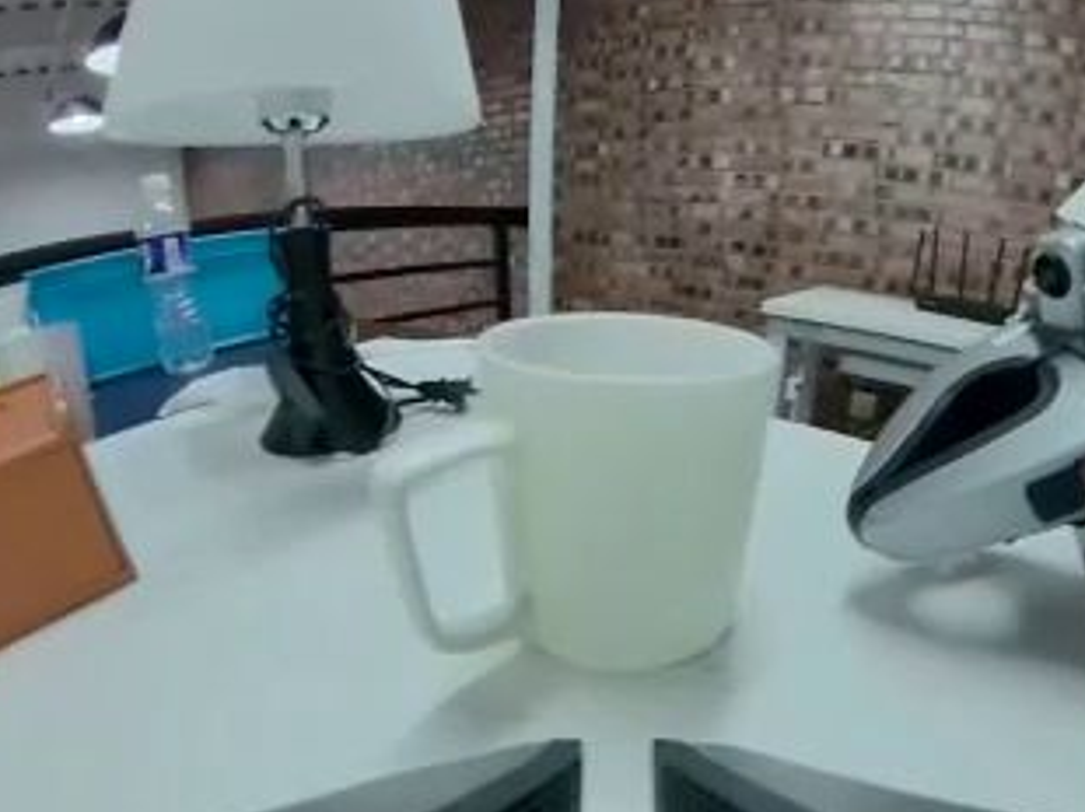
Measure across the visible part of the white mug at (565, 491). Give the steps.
Real size ≈ 11.6 cm
Edges: (545, 648), (589, 315)
Apparent size = √((589 - 545)² + (648 - 315)²) = 336 px
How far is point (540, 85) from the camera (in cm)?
184.4
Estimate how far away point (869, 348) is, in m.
1.05
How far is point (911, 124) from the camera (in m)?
1.36
